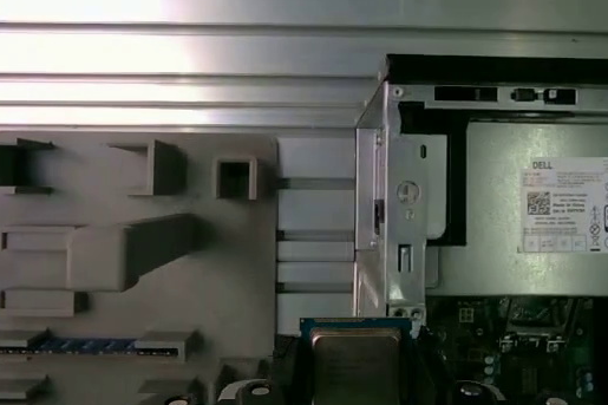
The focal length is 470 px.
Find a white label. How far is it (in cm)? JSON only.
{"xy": [603, 204], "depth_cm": 20.5}
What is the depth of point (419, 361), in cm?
13.6
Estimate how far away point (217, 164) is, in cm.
31.5
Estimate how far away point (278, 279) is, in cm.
35.8
